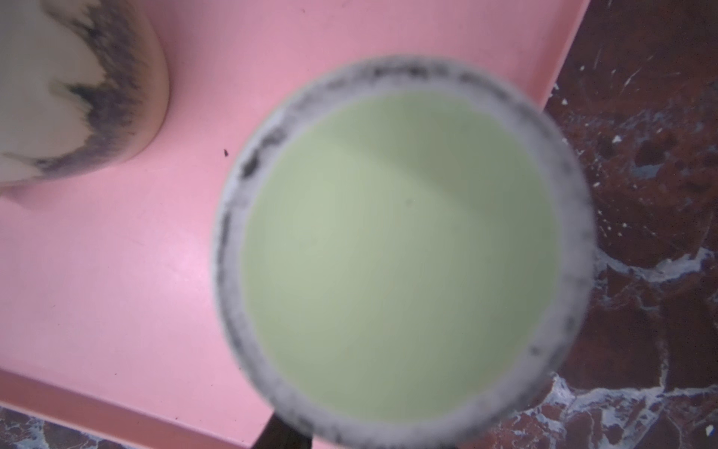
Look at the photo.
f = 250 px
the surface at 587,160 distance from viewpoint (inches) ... 6
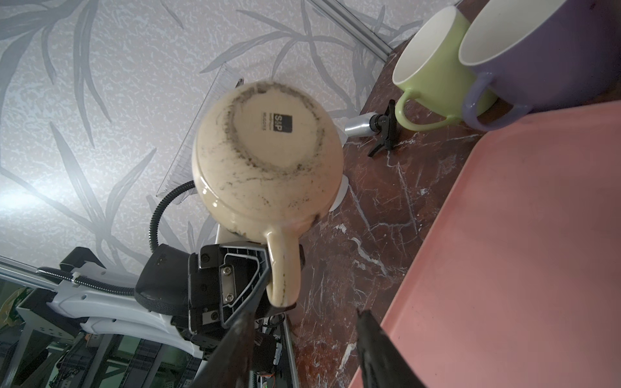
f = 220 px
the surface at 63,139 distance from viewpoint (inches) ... 23
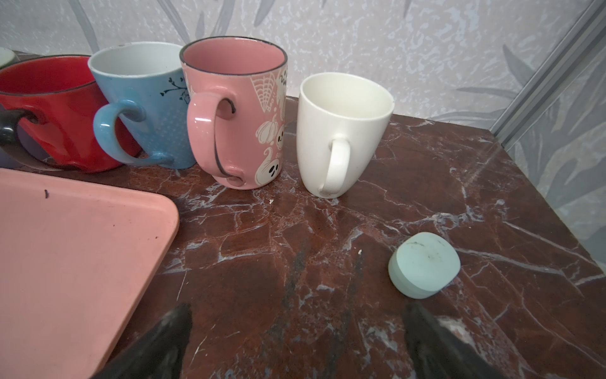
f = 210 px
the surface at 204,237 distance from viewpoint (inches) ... 8
